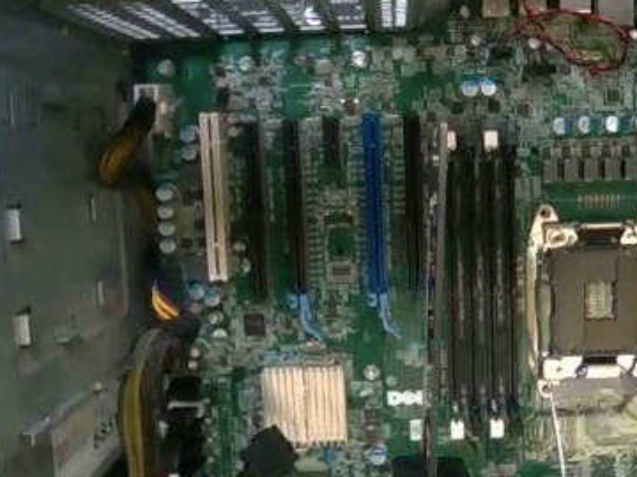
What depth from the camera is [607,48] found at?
0.34m

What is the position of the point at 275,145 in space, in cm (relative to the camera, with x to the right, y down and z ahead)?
(-2.2, -4.9, 36.7)

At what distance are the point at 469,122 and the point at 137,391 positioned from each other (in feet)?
0.67

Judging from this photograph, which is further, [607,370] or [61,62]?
[607,370]

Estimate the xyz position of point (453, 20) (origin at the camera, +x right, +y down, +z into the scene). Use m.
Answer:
(0.070, -0.112, 0.349)

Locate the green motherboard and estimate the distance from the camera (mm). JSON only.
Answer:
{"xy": [342, 253], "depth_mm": 369}

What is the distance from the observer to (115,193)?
1.139 ft

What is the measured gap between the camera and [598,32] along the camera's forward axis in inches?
13.42

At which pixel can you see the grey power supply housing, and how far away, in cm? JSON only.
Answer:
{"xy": [6, 140], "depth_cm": 25.3}

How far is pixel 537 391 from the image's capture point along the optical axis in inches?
14.48

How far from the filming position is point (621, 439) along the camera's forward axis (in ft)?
1.20

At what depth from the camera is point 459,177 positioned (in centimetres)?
35.5

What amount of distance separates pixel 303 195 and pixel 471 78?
106 millimetres

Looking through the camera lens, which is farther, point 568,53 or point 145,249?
point 145,249

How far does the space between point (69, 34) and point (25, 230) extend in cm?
9.1

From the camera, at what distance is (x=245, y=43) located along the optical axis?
14.27 inches

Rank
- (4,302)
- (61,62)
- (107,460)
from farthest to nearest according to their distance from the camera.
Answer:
(107,460), (61,62), (4,302)

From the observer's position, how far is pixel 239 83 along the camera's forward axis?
365 millimetres

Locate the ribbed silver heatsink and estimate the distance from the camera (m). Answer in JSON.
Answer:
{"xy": [303, 401], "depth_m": 0.375}

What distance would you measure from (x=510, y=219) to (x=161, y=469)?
8.09 inches
